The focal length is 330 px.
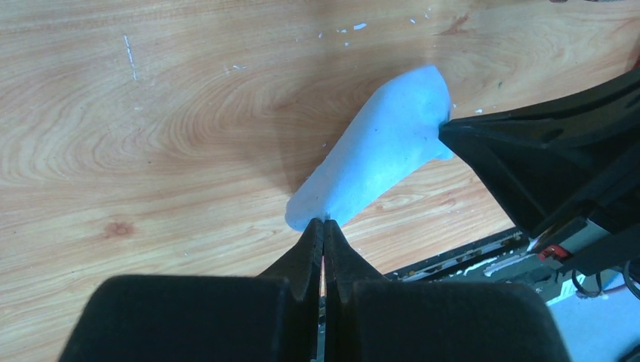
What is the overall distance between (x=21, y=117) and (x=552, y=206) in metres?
0.267

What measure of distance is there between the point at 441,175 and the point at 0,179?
292 millimetres

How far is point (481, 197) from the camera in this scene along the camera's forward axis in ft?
1.003

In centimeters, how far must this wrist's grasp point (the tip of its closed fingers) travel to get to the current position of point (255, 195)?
9.1

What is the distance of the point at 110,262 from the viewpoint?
21.1 cm

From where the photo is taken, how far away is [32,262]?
19.5cm

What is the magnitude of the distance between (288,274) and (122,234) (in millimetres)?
173

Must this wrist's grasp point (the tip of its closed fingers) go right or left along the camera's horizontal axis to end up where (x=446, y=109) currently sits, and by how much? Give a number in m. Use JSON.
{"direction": "right", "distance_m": 0.073}

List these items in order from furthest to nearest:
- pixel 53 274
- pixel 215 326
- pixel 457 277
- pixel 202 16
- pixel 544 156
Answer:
pixel 457 277 > pixel 53 274 > pixel 202 16 > pixel 544 156 > pixel 215 326

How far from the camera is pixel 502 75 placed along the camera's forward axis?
0.256 m

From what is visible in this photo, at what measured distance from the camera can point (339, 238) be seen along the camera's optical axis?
0.116 metres

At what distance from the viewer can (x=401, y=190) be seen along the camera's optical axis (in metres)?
0.269

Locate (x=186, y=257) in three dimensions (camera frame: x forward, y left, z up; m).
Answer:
(0.228, 0.098, -0.052)

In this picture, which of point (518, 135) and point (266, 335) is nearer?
point (266, 335)

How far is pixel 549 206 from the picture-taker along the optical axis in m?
0.154

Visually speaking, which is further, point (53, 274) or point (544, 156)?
point (53, 274)

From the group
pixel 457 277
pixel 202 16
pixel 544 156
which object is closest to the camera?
pixel 544 156

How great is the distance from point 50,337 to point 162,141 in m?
0.159

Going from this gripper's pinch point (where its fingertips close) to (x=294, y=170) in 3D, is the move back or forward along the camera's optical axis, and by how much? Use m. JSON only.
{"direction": "forward", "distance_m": 0.079}

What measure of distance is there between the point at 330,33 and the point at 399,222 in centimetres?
16.3

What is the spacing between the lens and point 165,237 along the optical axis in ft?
0.711

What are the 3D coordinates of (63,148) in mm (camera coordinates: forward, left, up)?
(176, 144, 19)

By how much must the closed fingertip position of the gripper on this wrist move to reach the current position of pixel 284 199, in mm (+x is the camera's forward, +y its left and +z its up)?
(86, 29, 8)

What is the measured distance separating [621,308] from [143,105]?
2.356 ft

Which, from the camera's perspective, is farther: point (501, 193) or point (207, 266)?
point (207, 266)

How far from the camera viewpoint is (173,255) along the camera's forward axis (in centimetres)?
22.4

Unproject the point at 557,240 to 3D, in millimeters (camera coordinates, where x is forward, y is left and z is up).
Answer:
(144, -103, -25)
